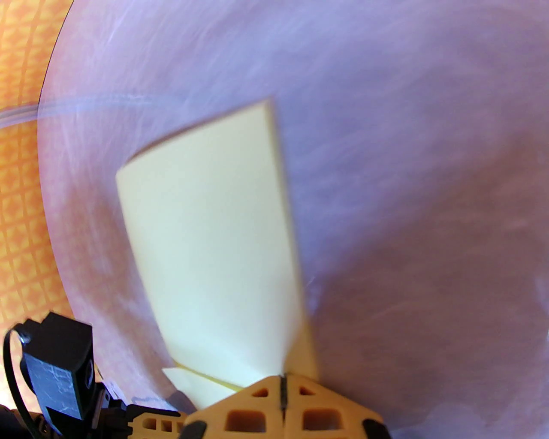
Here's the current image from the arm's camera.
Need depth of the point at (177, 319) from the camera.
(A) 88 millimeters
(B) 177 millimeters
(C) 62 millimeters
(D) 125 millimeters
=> (D)
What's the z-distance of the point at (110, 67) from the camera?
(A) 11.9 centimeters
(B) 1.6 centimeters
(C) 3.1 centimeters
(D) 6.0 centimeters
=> (A)
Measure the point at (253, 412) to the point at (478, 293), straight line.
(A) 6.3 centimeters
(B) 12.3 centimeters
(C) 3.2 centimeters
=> (A)
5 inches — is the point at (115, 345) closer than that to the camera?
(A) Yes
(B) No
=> (B)
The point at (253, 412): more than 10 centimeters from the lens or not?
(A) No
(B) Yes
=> (A)
